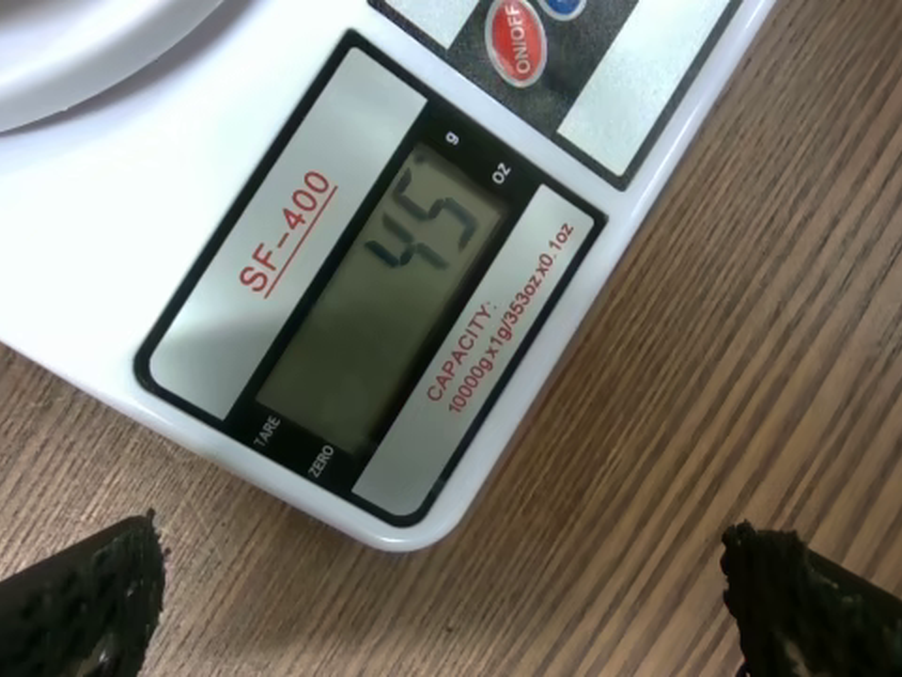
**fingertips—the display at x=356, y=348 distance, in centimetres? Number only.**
3.8

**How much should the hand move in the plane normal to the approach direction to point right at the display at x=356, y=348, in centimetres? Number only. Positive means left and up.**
(1.7, 2.5)

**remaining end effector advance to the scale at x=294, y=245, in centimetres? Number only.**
2.7

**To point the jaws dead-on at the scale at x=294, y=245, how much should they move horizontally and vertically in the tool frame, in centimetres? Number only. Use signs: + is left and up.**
(2.7, 4.2)

